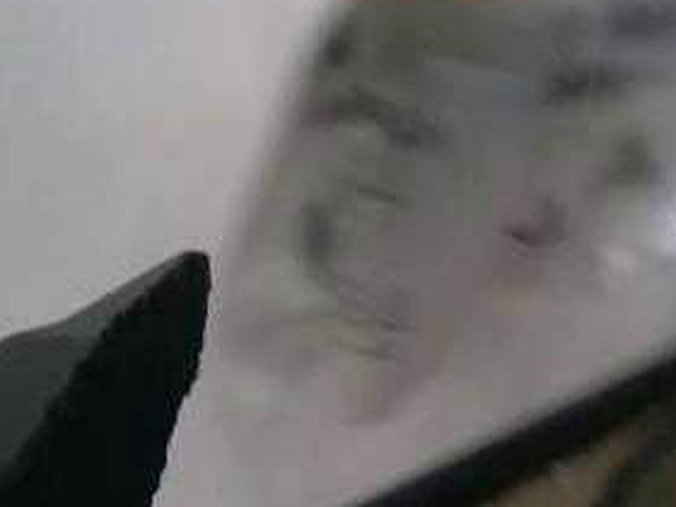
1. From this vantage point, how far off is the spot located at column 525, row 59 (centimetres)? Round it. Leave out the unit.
36
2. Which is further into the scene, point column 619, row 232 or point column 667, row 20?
point column 619, row 232
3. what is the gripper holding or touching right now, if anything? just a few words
can't tell for sure, maybe the clear wrinkled thing
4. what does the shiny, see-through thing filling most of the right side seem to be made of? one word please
plastic
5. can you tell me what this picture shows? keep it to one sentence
a blurry close-up of a dark, pointed gripper finger at the left next to something shiny, wrinkled and see-through, with a pale surface behind it and a dark edge at the lower right.
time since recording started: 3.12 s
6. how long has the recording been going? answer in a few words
3.12 seconds
